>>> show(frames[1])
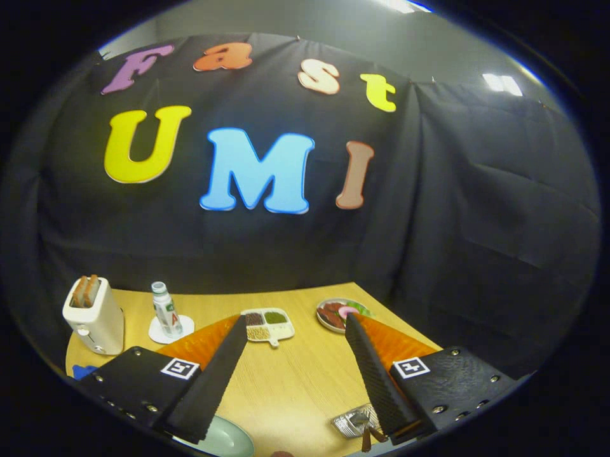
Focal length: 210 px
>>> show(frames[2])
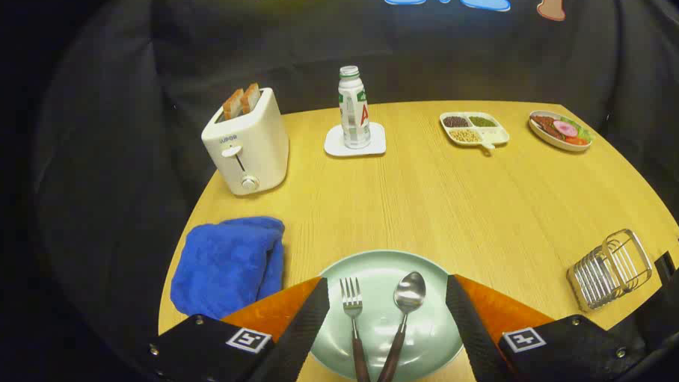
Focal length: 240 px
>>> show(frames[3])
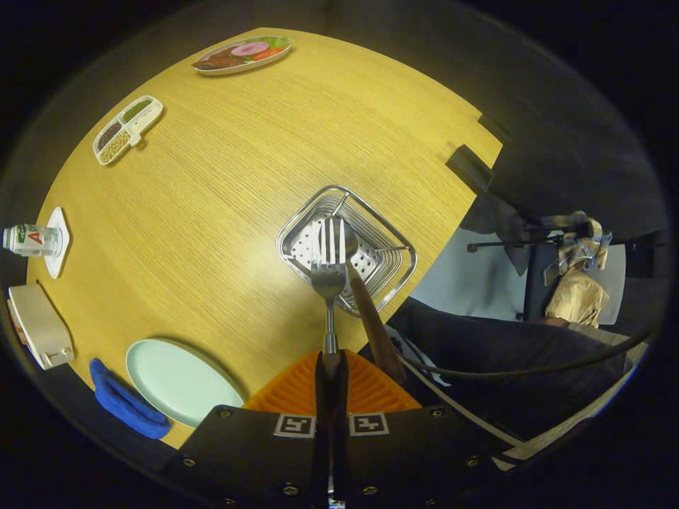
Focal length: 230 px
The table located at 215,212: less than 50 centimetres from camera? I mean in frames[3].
Yes.
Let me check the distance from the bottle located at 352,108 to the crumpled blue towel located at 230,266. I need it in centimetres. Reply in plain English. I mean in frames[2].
Straight-line distance, the bottle located at 352,108 to the crumpled blue towel located at 230,266: 38.4 centimetres.
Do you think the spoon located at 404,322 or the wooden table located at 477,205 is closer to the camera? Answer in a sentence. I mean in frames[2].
In the comparison between the spoon located at 404,322 and the wooden table located at 477,205, the closer to the camera is the spoon.
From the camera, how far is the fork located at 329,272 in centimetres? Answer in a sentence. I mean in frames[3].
By my estimate, the fork located at 329,272 is 14.4 centimetres from the camera.
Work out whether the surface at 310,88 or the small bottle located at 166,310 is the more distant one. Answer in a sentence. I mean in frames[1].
From the camera's viewpoint, the farther of the surface at 310,88 and the small bottle located at 166,310 is the surface at 310,88.
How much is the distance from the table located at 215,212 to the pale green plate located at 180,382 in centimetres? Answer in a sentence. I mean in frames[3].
From the table located at 215,212 to the pale green plate located at 180,382 it is 28.2 centimetres.
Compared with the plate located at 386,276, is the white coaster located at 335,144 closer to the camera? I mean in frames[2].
No.
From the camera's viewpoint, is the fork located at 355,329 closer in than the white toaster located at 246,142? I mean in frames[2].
Yes.
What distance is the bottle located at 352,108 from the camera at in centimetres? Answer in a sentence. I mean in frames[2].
The bottle located at 352,108 is at a depth of 45.1 centimetres.
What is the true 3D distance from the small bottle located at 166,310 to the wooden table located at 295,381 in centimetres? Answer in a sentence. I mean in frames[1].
Between the small bottle located at 166,310 and the wooden table located at 295,381, the distance is 36.4 centimetres.
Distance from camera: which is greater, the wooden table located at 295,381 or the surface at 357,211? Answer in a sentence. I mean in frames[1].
Between the wooden table located at 295,381 and the surface at 357,211, the greater distance from the camera belongs to the surface at 357,211.
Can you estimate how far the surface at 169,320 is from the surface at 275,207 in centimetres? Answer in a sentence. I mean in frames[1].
The distance separating the surface at 275,207 and the surface at 169,320 is roughly 49.5 centimetres.
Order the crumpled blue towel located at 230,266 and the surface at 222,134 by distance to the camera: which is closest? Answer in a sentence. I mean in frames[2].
The crumpled blue towel located at 230,266 and the surface at 222,134 differ in depth, and the closer of them is the crumpled blue towel located at 230,266.
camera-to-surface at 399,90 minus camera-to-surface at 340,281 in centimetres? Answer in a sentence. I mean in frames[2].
With the surface at 340,281 set to zero depth, the surface at 399,90 sits at 35.3 centimetres.
